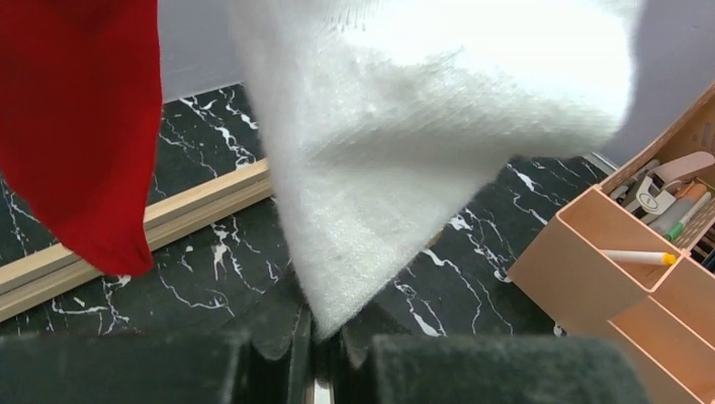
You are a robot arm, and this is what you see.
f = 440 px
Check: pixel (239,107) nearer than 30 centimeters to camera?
No.
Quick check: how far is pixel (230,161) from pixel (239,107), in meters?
Estimated: 0.091 meters.
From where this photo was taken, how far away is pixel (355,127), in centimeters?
7.8 centimeters from the camera.
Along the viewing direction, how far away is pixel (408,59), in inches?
2.9 inches from the camera.
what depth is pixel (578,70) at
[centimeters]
Looks like 7.4 centimeters.
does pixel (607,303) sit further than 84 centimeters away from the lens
No.
